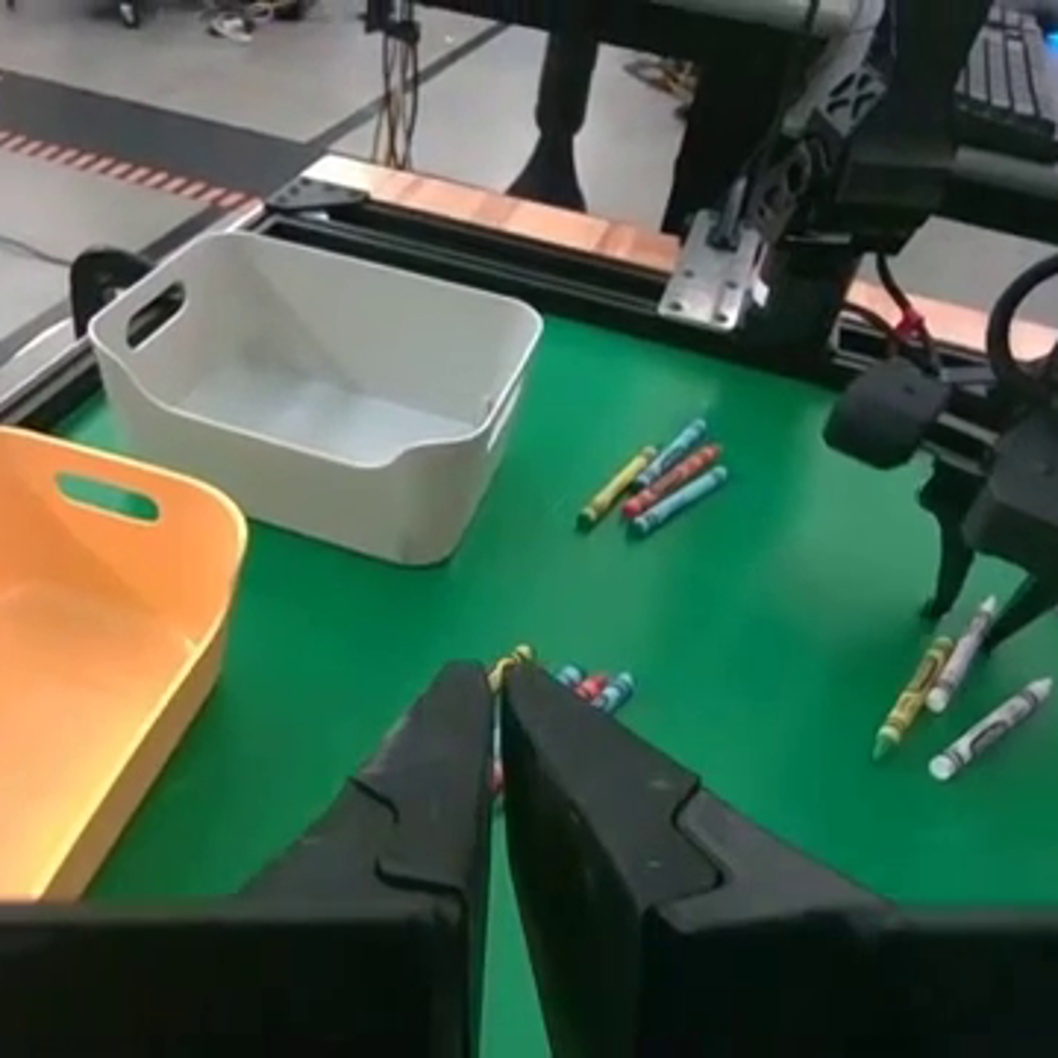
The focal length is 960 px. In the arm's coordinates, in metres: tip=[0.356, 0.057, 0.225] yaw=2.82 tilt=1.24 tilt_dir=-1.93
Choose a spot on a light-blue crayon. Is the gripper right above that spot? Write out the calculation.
Light-blue crayon: at (700, 486)
Spot straight below the gripper: below the picture
Offset right in the picture ≈ 0.166 m
Offset up in the picture ≈ 0.341 m
Picture right, in the arm's axes = (cos(yaw), sin(yaw)) = (cos(2.82), sin(2.82)) = (-0.949, 0.316)
Picture up, in the arm's axes = (-sin(yaw), cos(yaw)) = (-0.316, -0.949)
Move = offset right × picture right + offset up × picture up = 0.166 × (-0.949, 0.316) + 0.341 × (-0.316, -0.949) = (-0.265, -0.271) m
Goal = tip + move = (0.356, 0.057) + (-0.265, -0.271) = (0.091, -0.214) m
Distance to move = √((-0.265)² + (-0.271)²) = 0.379 m
Lined up (within 0.02 m)? 0.379 ≥ 0.02, so no
